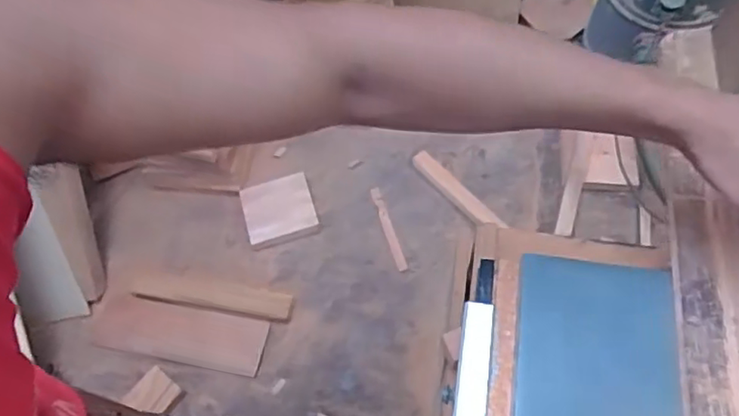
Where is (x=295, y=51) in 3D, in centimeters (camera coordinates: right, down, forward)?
(-4.2, -9.0, 34.3)

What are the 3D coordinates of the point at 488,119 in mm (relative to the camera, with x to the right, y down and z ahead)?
(79, -59, 401)

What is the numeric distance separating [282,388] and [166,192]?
2.159 feet

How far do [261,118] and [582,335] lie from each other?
31.1 cm

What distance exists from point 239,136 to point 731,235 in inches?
15.85

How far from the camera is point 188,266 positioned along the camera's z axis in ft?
5.022

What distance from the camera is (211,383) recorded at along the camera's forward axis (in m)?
1.392

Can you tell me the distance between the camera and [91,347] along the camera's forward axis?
4.722 ft

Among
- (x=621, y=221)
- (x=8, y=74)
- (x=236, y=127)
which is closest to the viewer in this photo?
(x=8, y=74)

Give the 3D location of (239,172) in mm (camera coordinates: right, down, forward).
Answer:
(-337, -93, 1551)

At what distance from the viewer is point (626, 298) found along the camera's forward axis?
48.7 centimetres

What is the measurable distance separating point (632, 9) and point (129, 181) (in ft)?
4.448

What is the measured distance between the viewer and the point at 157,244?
1676 mm

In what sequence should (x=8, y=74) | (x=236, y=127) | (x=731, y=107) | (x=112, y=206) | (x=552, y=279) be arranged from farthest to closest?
(x=112, y=206) > (x=552, y=279) > (x=731, y=107) > (x=236, y=127) > (x=8, y=74)

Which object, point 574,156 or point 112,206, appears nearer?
point 574,156

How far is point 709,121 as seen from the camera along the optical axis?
1.206 ft

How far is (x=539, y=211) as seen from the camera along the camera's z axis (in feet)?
4.865

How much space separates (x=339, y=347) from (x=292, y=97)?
1.067m

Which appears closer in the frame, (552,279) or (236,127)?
(236,127)

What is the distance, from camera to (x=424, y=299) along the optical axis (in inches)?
53.91

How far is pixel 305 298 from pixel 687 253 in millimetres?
1055

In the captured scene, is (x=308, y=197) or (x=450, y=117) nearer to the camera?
(x=450, y=117)

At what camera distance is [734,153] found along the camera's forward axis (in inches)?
14.66
